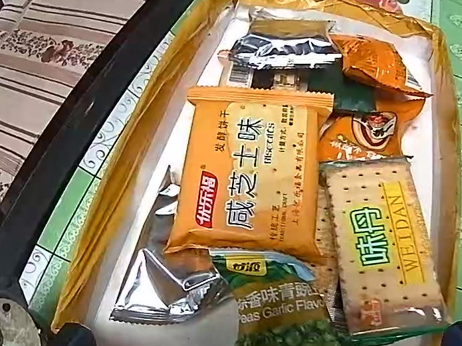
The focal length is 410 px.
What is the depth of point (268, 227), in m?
0.199
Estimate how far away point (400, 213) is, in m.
0.203
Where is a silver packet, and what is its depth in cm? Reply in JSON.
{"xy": [167, 287], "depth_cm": 20.1}
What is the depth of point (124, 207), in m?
0.223
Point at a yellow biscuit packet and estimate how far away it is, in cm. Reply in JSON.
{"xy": [248, 179], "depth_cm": 20.6}
